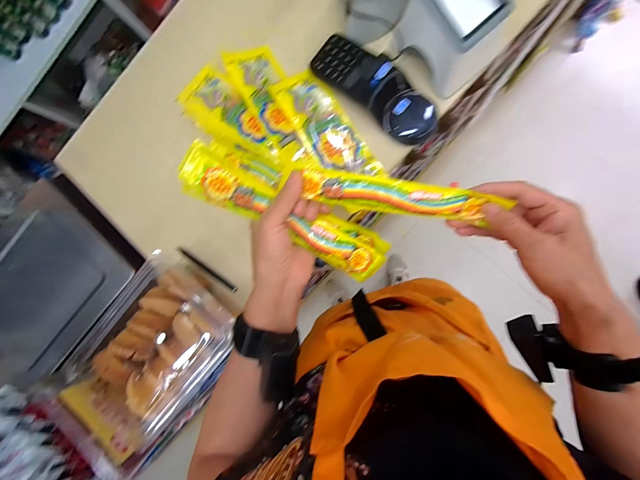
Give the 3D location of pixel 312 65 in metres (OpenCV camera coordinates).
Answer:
(-0.012, -0.277, 0.440)

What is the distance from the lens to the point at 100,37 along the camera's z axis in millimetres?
1189

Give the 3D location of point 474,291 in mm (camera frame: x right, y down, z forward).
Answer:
(739, 249, 1329)

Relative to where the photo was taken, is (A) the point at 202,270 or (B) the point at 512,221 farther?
(A) the point at 202,270

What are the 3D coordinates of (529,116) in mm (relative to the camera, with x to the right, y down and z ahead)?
(940, -557, 1247)

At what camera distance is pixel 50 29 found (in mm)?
969

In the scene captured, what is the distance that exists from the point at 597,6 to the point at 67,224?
6.426ft

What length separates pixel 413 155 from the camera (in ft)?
2.135

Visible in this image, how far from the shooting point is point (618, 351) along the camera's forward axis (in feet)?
0.782

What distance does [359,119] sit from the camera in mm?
449

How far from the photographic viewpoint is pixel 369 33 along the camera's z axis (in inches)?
16.61

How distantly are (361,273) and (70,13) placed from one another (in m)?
1.409

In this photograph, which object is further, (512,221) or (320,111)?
(320,111)

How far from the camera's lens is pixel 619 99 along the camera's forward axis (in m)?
1.237

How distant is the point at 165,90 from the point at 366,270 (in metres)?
0.510

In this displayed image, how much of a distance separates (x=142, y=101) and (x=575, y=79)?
5.710 ft

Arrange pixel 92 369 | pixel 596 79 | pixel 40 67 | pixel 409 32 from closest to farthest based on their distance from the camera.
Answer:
pixel 409 32, pixel 92 369, pixel 40 67, pixel 596 79

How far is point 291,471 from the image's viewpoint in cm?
19.5

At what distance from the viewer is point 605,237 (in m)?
1.365

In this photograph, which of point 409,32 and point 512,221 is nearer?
point 512,221

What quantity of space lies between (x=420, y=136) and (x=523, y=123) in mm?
1145

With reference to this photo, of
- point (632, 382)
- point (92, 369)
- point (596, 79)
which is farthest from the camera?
point (596, 79)

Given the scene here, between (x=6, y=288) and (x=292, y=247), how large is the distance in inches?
31.78
